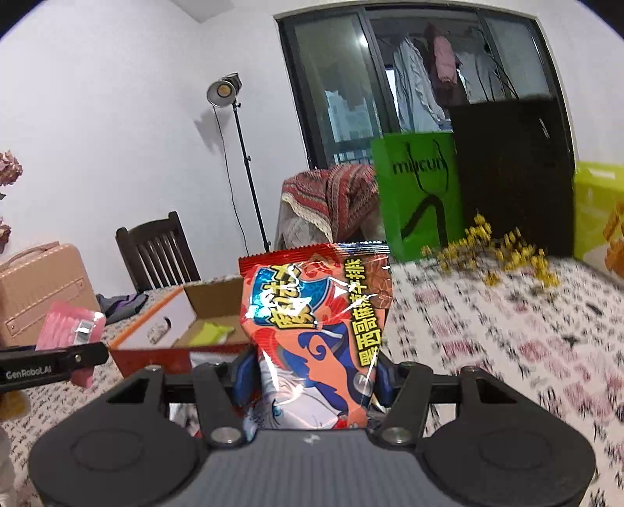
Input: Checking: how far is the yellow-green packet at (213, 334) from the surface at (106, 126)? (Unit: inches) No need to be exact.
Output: 42
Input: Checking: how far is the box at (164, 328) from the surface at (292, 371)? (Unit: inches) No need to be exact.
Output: 16
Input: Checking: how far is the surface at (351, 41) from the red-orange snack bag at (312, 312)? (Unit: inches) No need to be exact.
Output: 93
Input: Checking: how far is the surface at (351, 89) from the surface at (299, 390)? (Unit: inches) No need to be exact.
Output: 89
